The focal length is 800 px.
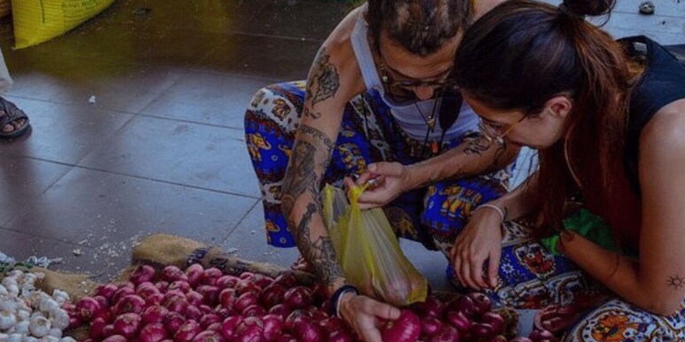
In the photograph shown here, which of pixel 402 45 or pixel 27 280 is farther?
pixel 27 280

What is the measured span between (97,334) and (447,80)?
1136 mm

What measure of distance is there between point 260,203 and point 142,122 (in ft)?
2.97

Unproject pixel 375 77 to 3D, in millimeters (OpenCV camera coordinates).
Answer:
(81, -224, 1933)

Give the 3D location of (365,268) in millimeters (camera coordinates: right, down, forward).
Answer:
(56, 238, 1951)

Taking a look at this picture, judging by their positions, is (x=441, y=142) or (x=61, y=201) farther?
(x=61, y=201)

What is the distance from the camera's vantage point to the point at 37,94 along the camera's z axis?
12.4 feet

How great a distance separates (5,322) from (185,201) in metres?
0.87

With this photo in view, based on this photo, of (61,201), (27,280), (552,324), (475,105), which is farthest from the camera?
(61,201)

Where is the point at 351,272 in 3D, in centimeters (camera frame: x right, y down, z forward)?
(2, 25, 197)

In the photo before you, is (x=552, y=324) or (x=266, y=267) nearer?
(x=552, y=324)

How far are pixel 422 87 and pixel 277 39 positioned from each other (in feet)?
7.83

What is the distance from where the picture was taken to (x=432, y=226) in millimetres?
2051

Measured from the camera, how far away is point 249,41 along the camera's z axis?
4090mm

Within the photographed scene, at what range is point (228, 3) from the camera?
455 cm

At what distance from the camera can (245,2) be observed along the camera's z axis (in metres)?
4.53

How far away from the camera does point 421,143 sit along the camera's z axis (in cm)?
218

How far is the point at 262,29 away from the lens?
13.8ft

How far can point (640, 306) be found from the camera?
5.29 feet

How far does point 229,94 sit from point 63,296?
150 centimetres

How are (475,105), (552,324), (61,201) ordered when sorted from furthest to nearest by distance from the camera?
(61,201) > (552,324) > (475,105)

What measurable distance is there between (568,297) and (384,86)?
678mm

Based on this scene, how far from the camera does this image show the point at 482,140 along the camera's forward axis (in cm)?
206
